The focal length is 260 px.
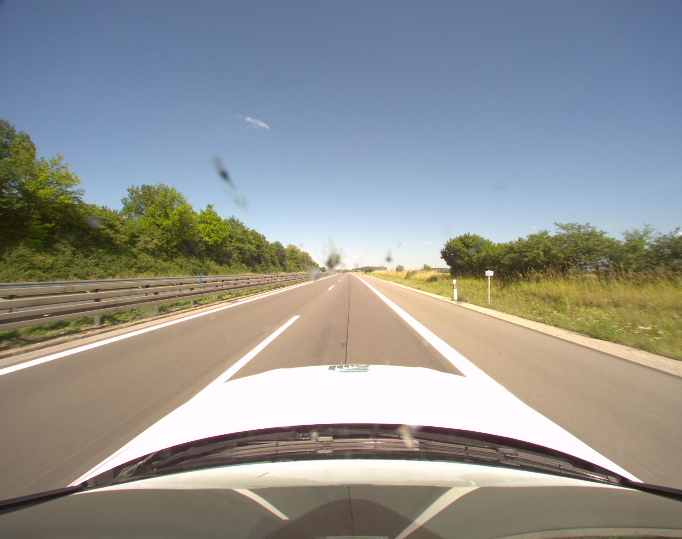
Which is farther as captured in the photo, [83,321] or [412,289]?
[412,289]

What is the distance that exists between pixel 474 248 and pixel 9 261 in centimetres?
3469

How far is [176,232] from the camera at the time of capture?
38301 mm

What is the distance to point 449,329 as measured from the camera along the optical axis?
253 inches

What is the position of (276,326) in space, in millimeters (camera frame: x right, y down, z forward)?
(-1926, 1588, 7047)

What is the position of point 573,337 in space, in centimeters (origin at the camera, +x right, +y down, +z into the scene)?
(508, 153, 570)

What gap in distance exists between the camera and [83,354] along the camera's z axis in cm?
484

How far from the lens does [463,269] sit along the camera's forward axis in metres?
21.3

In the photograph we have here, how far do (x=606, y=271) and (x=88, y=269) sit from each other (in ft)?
121

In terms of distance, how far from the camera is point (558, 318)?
7.25 m

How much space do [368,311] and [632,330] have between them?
22.8 ft

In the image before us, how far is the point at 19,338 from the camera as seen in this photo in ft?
17.2

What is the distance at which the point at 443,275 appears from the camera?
2680 cm

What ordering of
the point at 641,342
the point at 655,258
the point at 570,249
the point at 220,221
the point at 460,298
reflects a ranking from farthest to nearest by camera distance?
the point at 220,221 → the point at 460,298 → the point at 570,249 → the point at 655,258 → the point at 641,342

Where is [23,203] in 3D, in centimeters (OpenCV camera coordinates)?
(-2920, -575, 2313)

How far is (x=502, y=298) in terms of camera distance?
40.3 feet

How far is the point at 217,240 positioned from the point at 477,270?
43.9 meters

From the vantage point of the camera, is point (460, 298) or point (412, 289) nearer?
point (460, 298)

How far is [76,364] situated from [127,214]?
41.5 meters

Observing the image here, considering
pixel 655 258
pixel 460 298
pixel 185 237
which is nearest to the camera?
pixel 655 258

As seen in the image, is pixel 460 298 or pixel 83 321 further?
pixel 460 298

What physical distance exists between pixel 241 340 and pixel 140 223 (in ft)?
127

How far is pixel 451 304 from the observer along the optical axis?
1097 centimetres
